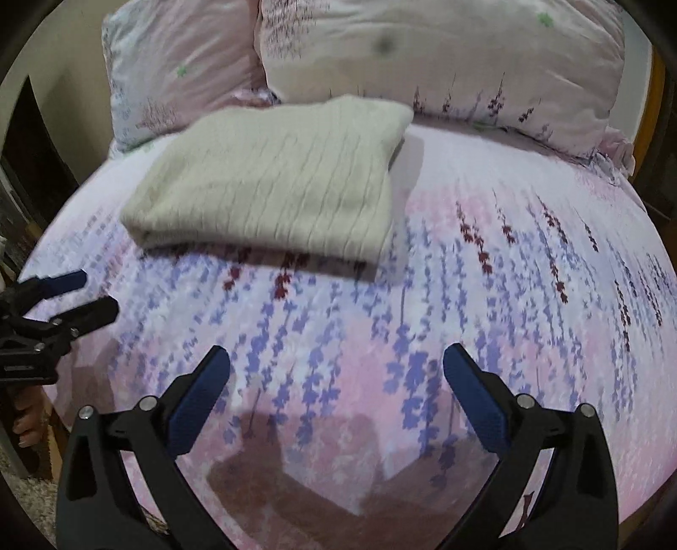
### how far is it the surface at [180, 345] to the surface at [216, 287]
Approx. 1.8 inches.

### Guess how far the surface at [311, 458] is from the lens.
Approx. 4.0 inches.

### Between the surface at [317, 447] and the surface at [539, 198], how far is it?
Approx. 10.9 inches.

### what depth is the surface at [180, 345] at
Approx. 5.5 inches.

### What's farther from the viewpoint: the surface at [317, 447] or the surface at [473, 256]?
The surface at [473, 256].

